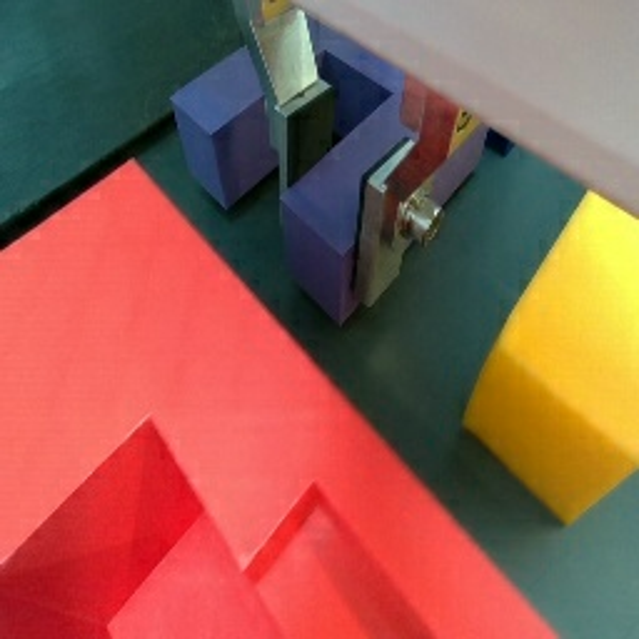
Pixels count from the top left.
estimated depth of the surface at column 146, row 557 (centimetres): 10.3
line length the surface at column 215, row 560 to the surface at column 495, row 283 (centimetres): 12.9
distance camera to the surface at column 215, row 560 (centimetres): 11.0
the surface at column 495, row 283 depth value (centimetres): 15.9
